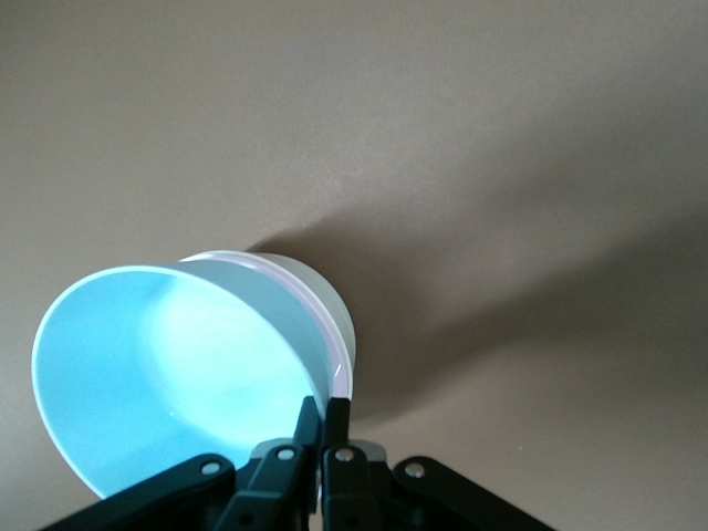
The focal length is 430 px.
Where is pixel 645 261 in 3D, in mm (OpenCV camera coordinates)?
(134, -3, 196)

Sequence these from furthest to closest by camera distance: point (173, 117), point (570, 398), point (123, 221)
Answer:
point (123, 221) > point (173, 117) > point (570, 398)

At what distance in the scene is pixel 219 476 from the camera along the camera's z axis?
0.107 m

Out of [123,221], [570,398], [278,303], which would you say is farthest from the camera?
[123,221]

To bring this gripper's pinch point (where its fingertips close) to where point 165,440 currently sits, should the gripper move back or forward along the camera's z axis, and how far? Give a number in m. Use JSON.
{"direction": "forward", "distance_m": 0.033}

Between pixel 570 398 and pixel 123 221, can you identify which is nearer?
pixel 570 398

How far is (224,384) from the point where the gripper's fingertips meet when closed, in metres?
0.064

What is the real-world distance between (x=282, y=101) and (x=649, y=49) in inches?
6.71

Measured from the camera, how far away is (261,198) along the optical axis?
0.245 metres

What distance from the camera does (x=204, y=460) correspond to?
4.40 inches

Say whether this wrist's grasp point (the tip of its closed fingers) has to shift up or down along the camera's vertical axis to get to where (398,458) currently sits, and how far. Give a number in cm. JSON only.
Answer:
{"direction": "down", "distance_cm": 5.5}

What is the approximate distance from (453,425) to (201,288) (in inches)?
6.14

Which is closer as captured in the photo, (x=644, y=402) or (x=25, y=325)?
(x=644, y=402)

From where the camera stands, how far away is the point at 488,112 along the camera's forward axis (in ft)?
0.661

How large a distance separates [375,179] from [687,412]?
191 millimetres

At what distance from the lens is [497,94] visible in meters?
0.199

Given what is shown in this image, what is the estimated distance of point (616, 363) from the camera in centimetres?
21.0

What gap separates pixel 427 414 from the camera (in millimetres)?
245

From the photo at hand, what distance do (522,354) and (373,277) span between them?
0.088m

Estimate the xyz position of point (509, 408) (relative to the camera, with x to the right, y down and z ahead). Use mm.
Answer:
(82, 77, 230)

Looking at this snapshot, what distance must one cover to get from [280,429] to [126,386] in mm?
72

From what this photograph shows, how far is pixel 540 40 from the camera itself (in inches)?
7.44

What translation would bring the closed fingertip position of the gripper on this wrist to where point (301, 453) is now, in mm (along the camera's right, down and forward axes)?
(-5, -8, -45)

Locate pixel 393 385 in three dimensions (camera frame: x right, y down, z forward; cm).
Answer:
(2.1, 6.8, 24.7)

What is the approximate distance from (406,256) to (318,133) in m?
0.080

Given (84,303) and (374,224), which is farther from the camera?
(374,224)

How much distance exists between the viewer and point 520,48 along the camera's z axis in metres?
0.192
